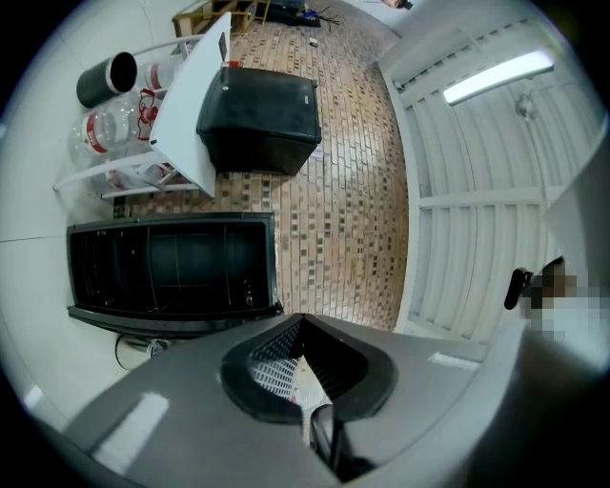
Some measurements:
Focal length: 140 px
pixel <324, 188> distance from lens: 38.5 in.
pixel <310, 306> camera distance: 39.6 in.
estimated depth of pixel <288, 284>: 36.9 in.
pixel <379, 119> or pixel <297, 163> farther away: Pixel <379, 119>.
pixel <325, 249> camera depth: 39.8 in.
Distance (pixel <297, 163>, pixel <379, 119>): 51.6 in.
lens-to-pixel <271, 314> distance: 18.5 in.
